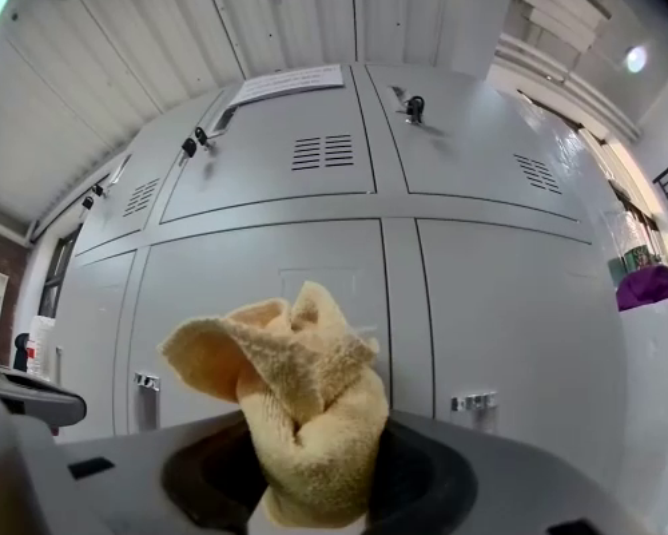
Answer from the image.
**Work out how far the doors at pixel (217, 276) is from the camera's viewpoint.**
6.6 inches

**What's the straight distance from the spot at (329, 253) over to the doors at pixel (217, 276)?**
4.1 inches

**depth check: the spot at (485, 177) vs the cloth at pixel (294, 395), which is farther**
The spot at (485, 177)

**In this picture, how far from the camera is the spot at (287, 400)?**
2.3 inches

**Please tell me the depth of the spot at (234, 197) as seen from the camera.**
8.1 inches

